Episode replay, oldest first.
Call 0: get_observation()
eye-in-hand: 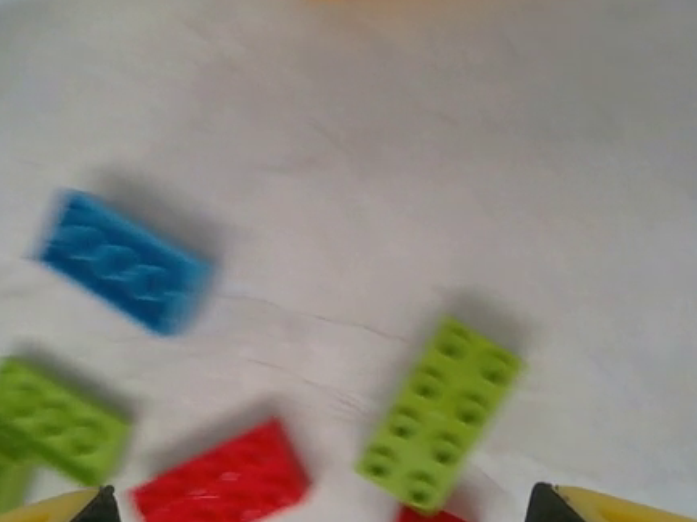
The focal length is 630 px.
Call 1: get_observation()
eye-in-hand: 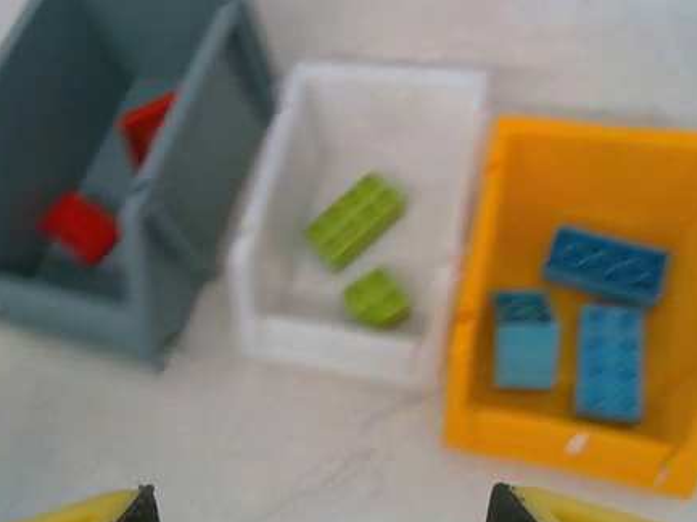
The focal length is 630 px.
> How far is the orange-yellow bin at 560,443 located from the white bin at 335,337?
13 cm
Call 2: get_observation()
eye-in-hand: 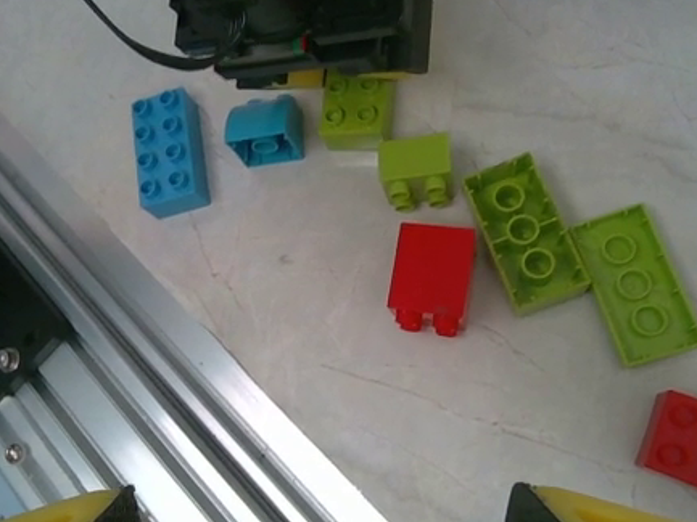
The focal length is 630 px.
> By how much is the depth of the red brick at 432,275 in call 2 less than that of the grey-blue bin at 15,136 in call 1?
16 cm
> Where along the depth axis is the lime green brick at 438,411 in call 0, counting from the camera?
21 cm
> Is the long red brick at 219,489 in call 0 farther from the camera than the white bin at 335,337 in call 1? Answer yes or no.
No
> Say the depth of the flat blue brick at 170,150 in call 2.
33 cm
